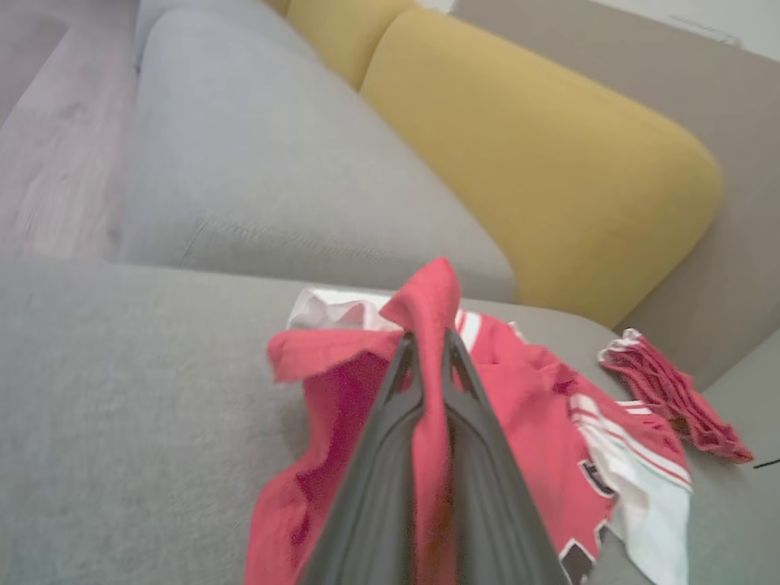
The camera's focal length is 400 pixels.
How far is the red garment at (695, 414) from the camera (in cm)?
41.7
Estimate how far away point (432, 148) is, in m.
1.02
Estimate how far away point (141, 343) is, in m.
0.20
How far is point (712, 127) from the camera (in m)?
0.80
